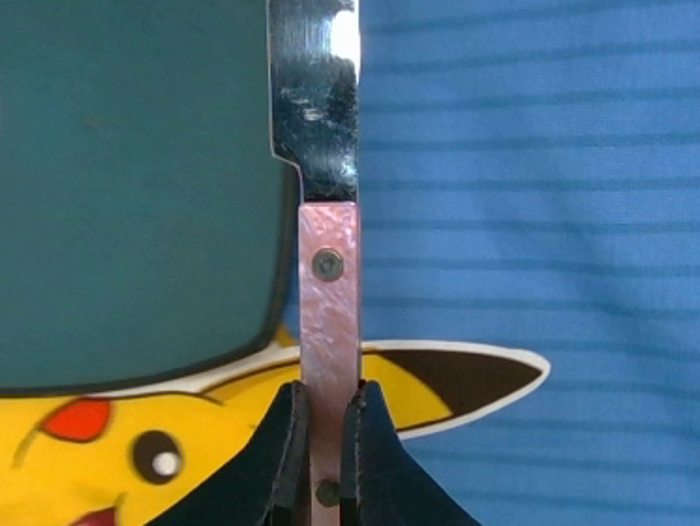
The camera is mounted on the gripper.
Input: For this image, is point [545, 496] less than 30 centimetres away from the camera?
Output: Yes.
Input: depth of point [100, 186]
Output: 23.4 centimetres.
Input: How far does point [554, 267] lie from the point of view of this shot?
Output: 20.9 centimetres.
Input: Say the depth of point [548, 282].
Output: 21.1 centimetres.
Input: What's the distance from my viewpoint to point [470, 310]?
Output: 21.9 centimetres.
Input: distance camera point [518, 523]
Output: 21.6 centimetres.
